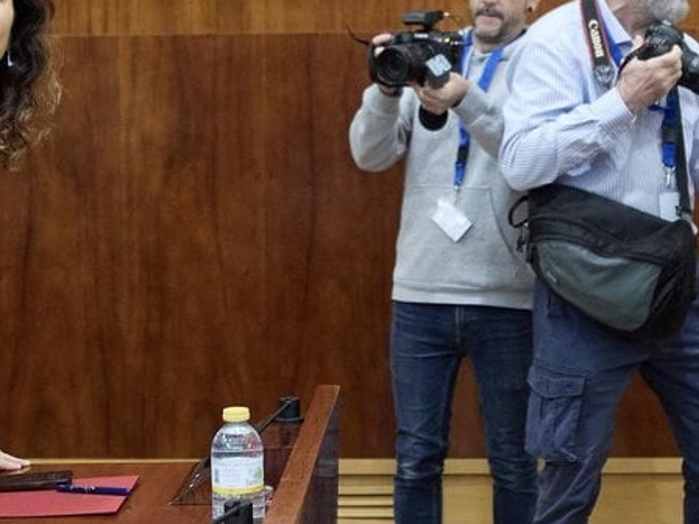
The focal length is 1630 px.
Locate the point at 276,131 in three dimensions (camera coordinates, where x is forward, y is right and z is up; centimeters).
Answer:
(371, -16, 29)

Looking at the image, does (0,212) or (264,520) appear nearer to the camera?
(264,520)

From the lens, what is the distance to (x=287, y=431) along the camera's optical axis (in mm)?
2356

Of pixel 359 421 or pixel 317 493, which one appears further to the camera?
pixel 359 421

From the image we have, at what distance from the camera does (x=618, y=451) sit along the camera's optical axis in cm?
359

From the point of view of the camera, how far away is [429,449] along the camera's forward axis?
3.35m

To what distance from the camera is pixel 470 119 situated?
318 cm

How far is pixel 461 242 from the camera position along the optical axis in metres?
3.30

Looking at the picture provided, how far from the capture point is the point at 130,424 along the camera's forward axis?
376 cm

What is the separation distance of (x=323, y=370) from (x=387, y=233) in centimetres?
34

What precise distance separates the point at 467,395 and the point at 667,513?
1.68ft

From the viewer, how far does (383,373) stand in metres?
3.67

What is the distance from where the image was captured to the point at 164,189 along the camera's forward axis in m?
3.75

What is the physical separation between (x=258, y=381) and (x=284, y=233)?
1.10ft

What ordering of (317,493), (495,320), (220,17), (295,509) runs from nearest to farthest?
(295,509), (317,493), (495,320), (220,17)

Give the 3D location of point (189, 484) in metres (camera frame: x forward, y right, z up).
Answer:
(2.29, -0.22, -0.30)

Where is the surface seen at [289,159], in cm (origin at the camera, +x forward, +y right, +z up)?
(370, -13, 23)

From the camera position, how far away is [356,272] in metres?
3.69

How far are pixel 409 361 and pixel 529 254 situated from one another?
48 centimetres

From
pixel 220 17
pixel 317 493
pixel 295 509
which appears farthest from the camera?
pixel 220 17

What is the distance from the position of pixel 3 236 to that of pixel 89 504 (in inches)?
65.9

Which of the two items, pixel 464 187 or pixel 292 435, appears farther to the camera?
pixel 464 187

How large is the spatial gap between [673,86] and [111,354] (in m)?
1.53
